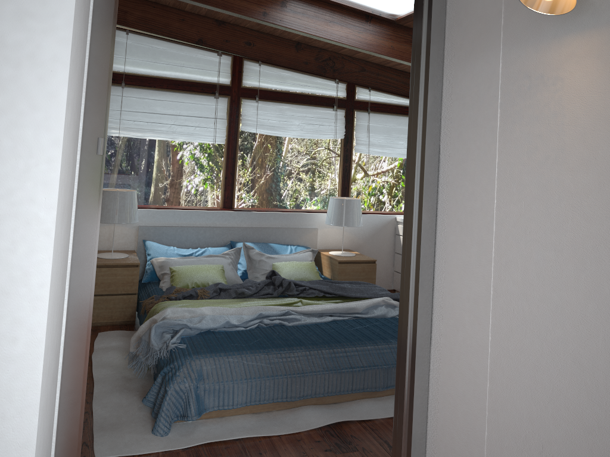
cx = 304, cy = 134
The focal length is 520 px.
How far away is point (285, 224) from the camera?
5.56 m

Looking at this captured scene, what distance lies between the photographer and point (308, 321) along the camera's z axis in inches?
144

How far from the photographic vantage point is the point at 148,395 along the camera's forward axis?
9.40ft

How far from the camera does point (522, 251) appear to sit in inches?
46.5

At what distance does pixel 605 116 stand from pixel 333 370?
101 inches

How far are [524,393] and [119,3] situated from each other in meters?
5.01

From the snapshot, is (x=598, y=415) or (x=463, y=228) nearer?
(x=598, y=415)

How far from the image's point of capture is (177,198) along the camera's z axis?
5284 millimetres

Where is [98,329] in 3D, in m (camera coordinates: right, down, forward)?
(-1.66, 1.58, 4.18)

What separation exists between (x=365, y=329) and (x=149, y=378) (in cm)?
146

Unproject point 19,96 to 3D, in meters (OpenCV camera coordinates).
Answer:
(-0.31, -0.04, 0.57)

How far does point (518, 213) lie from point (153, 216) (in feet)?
14.3

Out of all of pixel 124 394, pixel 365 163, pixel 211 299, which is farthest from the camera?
pixel 365 163

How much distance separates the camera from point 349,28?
4.54 meters

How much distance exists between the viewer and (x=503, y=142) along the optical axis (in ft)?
4.14

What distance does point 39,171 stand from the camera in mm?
576

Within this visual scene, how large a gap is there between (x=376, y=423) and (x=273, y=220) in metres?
2.79

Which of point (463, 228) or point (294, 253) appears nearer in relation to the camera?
point (463, 228)

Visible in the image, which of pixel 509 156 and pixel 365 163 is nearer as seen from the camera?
pixel 509 156

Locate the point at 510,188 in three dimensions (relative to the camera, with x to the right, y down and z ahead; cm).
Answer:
(49, 13, 123)

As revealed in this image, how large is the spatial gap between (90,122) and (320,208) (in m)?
4.85

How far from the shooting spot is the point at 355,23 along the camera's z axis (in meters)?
4.56

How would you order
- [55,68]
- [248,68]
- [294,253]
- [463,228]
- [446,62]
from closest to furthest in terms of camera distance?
[55,68] → [463,228] → [446,62] → [294,253] → [248,68]
